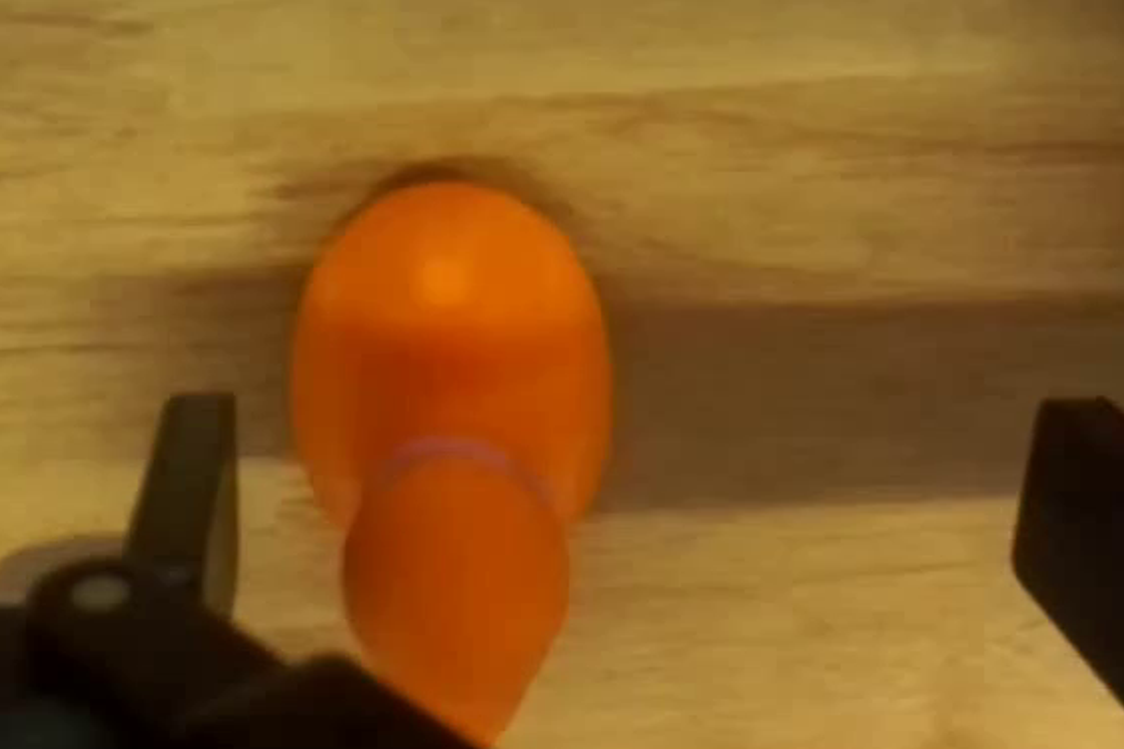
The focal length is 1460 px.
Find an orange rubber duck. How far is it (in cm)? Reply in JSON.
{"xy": [452, 362], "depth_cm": 15.5}
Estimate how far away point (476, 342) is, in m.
0.155
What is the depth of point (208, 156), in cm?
17.0
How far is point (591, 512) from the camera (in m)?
0.191
